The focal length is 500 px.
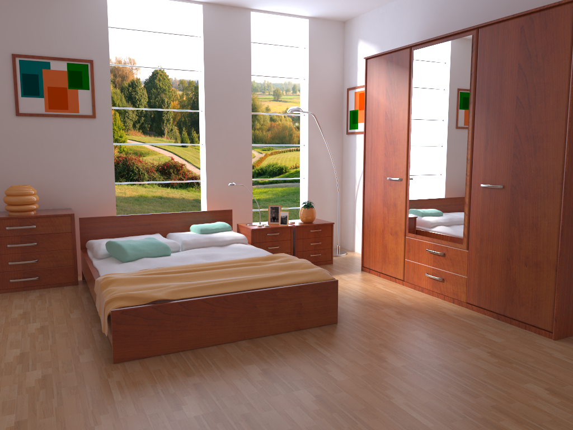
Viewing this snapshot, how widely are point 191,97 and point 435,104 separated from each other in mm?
4121

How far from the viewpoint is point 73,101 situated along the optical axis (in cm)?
444

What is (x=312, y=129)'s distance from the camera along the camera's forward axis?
220 inches

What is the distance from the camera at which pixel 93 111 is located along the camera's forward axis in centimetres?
453

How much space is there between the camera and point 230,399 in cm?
229

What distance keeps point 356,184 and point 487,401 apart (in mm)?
3513

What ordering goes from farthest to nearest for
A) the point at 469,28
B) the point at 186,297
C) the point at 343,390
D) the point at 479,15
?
the point at 479,15 → the point at 469,28 → the point at 186,297 → the point at 343,390

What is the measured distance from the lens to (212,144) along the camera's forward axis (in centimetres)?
508

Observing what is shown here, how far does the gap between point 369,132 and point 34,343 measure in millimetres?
3153

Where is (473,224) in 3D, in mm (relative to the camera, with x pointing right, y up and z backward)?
(1327, -69, -3517)

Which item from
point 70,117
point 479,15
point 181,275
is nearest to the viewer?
point 181,275

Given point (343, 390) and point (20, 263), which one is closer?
point (343, 390)

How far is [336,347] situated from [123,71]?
5.16m

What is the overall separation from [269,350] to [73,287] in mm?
2168

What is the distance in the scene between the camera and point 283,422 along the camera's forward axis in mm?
2095

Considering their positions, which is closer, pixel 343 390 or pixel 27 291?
pixel 343 390

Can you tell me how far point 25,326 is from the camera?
3.24m

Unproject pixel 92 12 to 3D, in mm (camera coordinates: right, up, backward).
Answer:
(-1740, 1815, -4440)

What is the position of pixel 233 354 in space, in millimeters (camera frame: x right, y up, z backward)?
(-299, -786, -2805)

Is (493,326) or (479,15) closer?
(493,326)

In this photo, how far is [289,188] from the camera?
747cm

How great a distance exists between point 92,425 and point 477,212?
8.94 ft

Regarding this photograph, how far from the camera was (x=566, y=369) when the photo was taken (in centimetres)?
260
